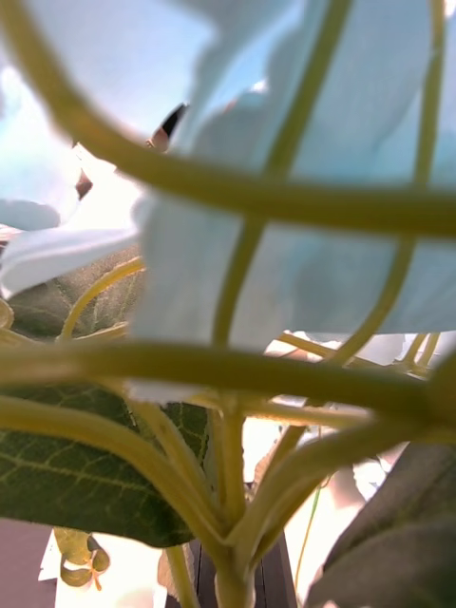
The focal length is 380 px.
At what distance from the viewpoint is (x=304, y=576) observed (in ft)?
1.227

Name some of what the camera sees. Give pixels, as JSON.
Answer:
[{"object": "blue flower", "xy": [313, 267]}]

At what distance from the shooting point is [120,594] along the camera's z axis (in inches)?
17.09

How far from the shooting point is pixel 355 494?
1.335ft

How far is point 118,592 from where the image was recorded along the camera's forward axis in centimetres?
43.7

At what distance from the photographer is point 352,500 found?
0.405 metres

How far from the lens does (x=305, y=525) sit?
40.8 cm
